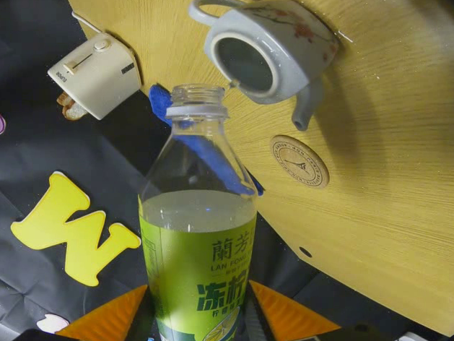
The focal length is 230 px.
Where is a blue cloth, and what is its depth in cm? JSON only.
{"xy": [201, 148], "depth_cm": 9.9}
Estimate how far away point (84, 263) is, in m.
0.578
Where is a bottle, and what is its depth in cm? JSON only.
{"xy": [198, 245], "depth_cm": 9.1}
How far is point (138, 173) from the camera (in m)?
0.554
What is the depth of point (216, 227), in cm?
9.1
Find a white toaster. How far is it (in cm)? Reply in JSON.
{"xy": [96, 76], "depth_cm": 31.6}
